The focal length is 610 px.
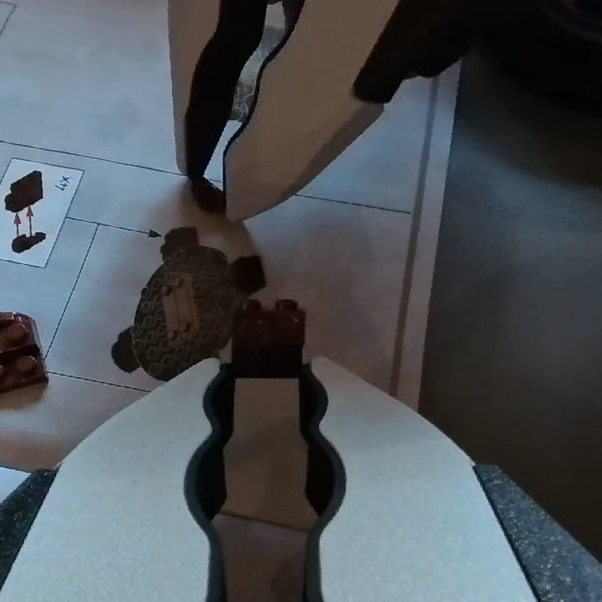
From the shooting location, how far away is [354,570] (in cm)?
7.2

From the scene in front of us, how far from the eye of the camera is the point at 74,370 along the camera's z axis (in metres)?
0.159

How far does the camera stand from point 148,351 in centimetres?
16.3

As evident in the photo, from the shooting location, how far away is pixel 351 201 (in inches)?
7.74

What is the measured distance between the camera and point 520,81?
0.746ft

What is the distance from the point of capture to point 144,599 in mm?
67

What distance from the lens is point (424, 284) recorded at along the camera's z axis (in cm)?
18.3

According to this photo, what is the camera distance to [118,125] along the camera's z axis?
0.206 metres
